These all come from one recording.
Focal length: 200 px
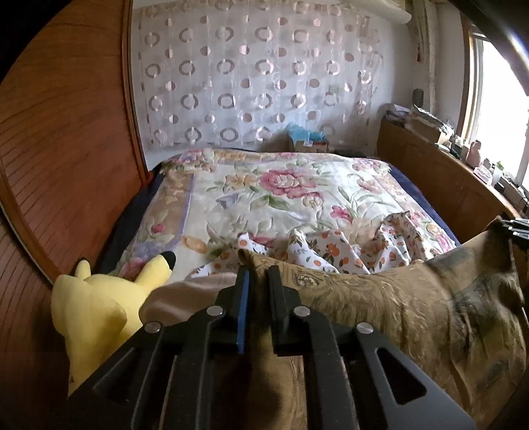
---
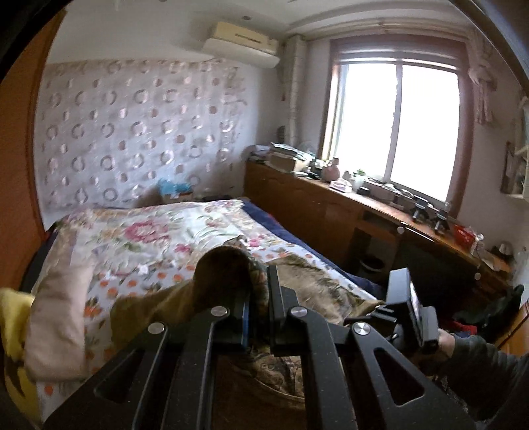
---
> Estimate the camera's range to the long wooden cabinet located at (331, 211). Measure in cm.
159.7 centimetres.
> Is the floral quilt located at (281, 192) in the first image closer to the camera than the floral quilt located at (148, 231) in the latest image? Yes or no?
Yes.
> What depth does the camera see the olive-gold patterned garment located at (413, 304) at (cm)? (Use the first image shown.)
14.6 centimetres.
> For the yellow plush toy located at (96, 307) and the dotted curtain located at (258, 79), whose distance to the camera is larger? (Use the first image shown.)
The dotted curtain.
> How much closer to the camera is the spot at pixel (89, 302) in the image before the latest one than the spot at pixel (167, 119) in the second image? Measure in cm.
145.9 centimetres.
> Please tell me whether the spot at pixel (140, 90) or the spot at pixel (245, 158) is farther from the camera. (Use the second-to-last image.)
The spot at pixel (140, 90).
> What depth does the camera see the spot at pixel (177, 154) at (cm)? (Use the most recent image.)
188.2 centimetres.
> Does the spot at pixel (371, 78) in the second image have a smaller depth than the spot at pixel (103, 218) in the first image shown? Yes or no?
No.
